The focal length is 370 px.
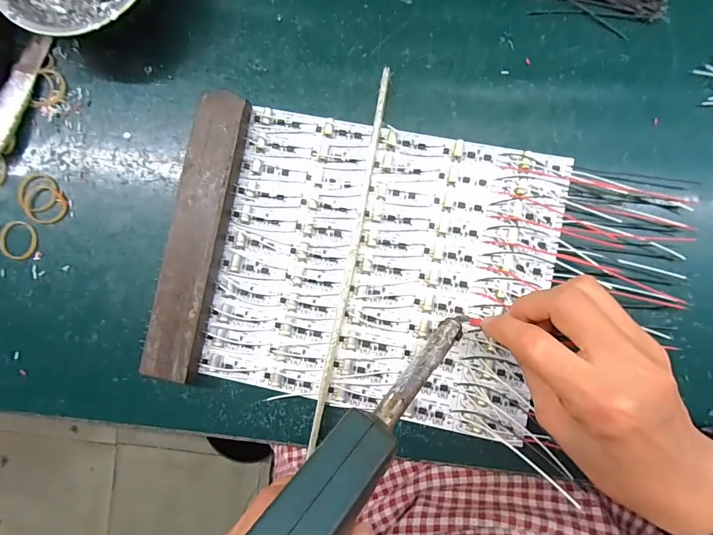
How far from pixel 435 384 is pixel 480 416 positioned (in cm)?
3.5

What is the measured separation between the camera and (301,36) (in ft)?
0.89

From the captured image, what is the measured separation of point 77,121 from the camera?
0.28 meters

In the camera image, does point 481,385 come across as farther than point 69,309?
No

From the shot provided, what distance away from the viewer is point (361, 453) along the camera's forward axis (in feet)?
0.52

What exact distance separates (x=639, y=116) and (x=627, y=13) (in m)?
0.07

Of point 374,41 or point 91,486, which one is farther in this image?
point 91,486

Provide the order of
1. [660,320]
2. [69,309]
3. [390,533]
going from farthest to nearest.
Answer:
[390,533]
[69,309]
[660,320]

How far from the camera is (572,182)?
0.832ft

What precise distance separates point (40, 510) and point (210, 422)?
49.49 inches

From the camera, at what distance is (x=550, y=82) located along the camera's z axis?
26.1 centimetres

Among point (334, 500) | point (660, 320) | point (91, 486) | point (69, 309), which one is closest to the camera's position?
point (334, 500)

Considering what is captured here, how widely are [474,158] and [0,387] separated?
1.243 feet

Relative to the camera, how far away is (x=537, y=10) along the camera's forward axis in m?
0.26

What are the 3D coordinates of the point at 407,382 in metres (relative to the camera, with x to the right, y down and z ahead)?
(0.027, 0.059, 0.191)

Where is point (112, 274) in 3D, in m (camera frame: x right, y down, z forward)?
(-0.179, 0.005, 0.271)

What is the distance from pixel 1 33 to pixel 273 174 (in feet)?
0.73

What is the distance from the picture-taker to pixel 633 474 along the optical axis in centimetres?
17.2

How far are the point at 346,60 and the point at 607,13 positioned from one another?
185 millimetres

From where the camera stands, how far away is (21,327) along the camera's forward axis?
0.27 meters

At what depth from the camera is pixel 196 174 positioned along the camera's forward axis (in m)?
0.25

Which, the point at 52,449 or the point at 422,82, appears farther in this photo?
the point at 52,449

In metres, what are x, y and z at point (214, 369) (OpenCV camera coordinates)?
(-0.100, 0.072, 0.260)
